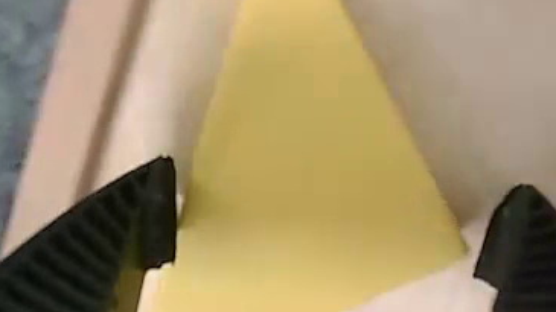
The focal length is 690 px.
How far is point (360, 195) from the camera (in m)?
0.116
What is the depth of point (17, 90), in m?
0.132
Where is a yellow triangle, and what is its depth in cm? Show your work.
Location: (316, 210)
Endpoints: (196, 146), (452, 219)
Size in pixels = √((452 - 196)² + (219 - 146)²) = 266 px
Physical size ≈ 4.5 cm
Depth = focal length × physical size / size in pixels = 690 × 4.5 / 266 = 11.7 cm
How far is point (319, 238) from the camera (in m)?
0.119
